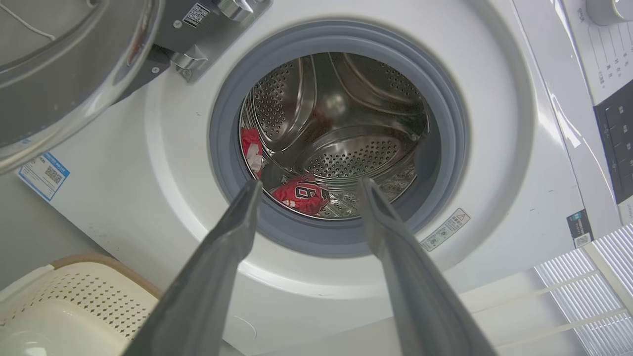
Please determine how far apart pixel (535,236) and pixel (172,242) are. (Unit: mm) Answer in a sentence. That's roughly 564 millimeters.
How much more depth does pixel (369,150) have than pixel (146,275)? (Unit: mm) Answer in a sentence. Pixel (369,150) is 266 millimeters farther back.
Pixel (474,135) is how far from the camera? (Unit: mm) Tell me briefly. Roughly 301 millimeters.
How far off is pixel (146,275) from pixel (184,278)? (Unit: mm) Answer in a sentence. That's roughly 539 millimeters.
Pixel (369,69) closer than 1000 millimeters to the lens? Yes or no? Yes.
Give me the range from the camera to pixel (172,242). (Unit: mm) Tell me briefly. Approximately 421 millimeters.
depth of pixel (535,236)
(Unit: mm) Answer in a sentence. That's 334 millimeters.
depth from camera for pixel (184,278)
(Unit: mm) Answer in a sentence. I'd estimate 65 millimeters.
